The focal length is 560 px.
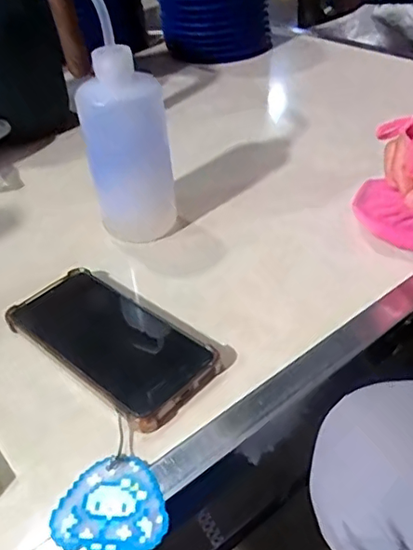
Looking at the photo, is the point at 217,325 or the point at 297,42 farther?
the point at 297,42

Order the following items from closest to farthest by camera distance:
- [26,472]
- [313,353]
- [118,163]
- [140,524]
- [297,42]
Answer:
[140,524], [26,472], [313,353], [118,163], [297,42]

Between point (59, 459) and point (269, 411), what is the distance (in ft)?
0.443

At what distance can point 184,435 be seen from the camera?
349 millimetres

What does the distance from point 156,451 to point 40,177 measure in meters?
0.406

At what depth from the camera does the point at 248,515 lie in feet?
1.531

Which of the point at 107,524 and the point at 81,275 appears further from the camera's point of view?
the point at 81,275

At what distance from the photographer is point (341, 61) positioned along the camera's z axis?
859 mm

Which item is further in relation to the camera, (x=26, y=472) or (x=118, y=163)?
(x=118, y=163)

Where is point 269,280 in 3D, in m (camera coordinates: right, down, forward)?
(0.052, 0.005, 0.461)

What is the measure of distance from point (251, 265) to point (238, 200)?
0.365 feet

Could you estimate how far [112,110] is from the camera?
1.448 feet

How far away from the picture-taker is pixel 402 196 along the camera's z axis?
0.480 metres

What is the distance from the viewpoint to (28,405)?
0.375 m

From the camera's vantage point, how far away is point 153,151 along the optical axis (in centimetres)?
47.9

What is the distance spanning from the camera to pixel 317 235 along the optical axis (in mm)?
508

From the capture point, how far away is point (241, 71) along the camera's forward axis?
0.830m

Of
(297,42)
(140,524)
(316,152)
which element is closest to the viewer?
(140,524)

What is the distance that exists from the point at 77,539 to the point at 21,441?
0.265ft

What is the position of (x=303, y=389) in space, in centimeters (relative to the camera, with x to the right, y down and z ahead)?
(6.4, 7.6, 37.1)

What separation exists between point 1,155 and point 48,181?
0.239ft

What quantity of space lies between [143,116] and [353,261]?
214 mm

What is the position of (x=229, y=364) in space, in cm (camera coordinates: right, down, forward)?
(1.6, 6.3, 39.2)
